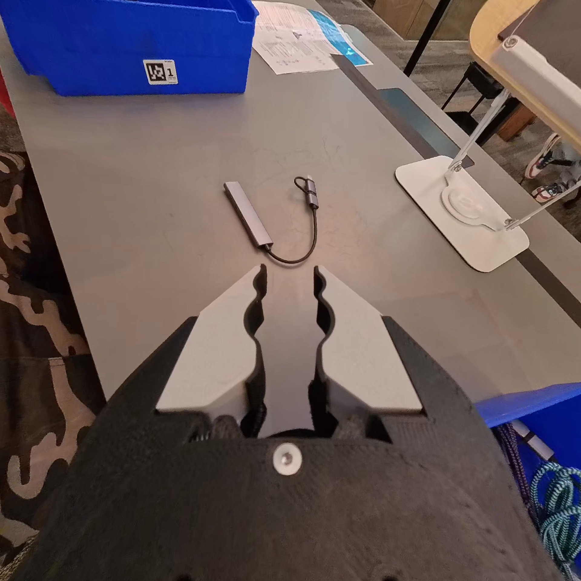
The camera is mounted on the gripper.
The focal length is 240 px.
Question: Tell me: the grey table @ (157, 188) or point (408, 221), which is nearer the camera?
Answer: grey table @ (157, 188)

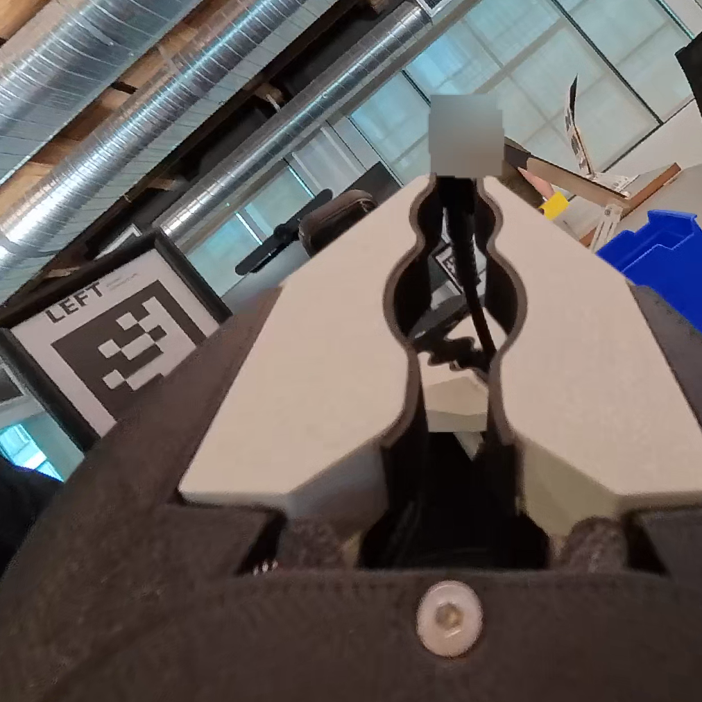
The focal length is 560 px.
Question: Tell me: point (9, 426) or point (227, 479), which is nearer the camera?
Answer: point (227, 479)

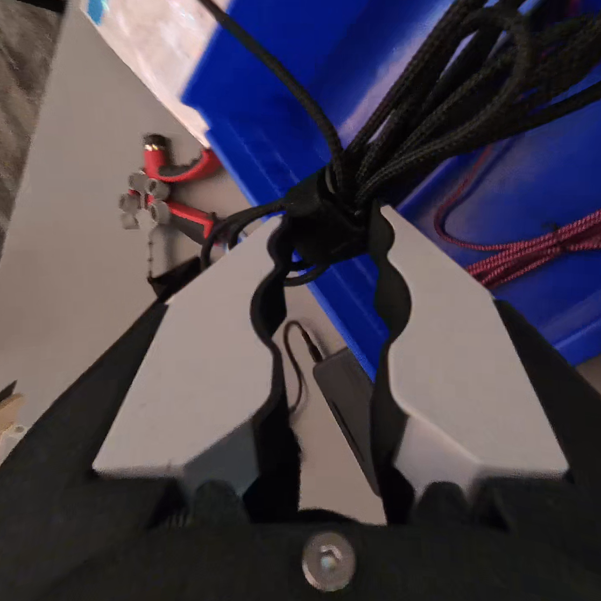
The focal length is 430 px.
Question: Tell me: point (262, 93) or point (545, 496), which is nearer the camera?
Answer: point (545, 496)

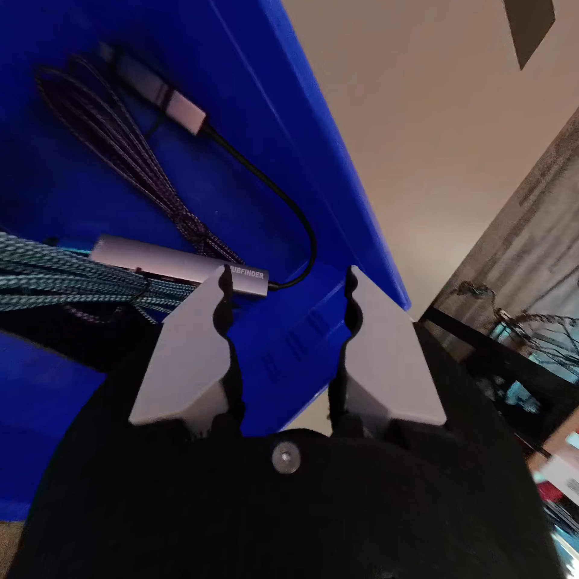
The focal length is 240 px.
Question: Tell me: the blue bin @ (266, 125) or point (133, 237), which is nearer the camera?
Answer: blue bin @ (266, 125)

